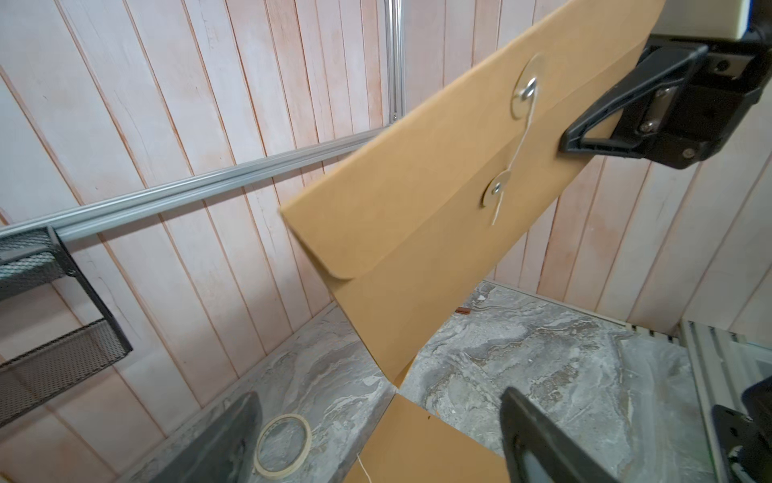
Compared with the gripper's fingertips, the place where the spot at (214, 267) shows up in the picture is higher.
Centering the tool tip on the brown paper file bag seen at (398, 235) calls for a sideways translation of 0.7 cm to the right.
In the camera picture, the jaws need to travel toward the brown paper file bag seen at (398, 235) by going up.
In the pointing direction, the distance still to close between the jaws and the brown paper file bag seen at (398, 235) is 3.3 cm.
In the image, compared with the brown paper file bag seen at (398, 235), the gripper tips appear lower.
